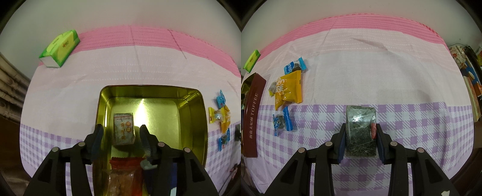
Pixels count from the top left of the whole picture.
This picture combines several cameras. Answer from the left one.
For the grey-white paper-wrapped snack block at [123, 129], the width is 3.1 cm.
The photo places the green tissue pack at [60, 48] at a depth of 20.5 cm.
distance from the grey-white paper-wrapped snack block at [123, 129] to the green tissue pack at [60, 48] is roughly 28.8 cm
